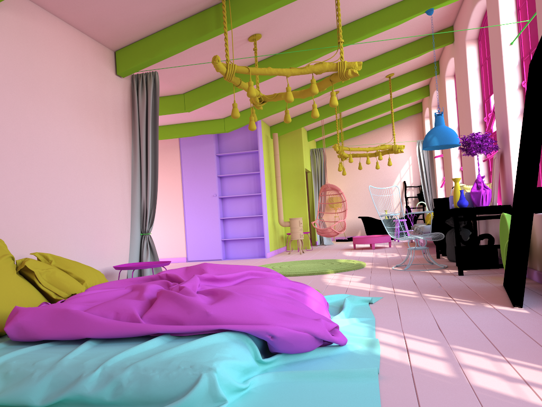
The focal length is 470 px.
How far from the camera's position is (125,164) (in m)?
5.64

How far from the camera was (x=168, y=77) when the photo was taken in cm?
675

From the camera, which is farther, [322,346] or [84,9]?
[84,9]

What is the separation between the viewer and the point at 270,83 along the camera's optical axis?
8.42 m

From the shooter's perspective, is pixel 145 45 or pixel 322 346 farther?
pixel 145 45

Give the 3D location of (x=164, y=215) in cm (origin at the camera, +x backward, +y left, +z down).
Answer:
(-1063, 240, 16)

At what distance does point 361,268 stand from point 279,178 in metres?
4.24

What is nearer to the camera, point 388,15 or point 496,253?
point 496,253

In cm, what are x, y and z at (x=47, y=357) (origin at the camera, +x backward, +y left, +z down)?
(-237, 113, 75)

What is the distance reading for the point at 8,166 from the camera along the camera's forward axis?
151 inches

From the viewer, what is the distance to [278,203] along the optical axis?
1083cm

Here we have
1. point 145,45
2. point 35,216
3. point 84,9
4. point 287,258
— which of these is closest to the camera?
point 35,216

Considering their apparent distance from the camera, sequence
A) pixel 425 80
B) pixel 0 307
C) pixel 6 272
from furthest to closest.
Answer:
pixel 425 80, pixel 6 272, pixel 0 307

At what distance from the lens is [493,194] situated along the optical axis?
6051 mm

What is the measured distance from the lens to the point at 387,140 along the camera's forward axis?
14.9 m

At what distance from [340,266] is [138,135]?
135 inches

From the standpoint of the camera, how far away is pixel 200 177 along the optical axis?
10.4 m

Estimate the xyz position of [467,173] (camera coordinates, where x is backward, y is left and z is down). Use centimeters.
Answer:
(-825, -345, -63)

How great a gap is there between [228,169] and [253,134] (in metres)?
0.95

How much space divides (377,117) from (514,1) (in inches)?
356

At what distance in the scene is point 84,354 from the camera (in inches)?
92.8

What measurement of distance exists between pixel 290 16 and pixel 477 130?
143 inches

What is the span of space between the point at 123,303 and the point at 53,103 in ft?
8.52
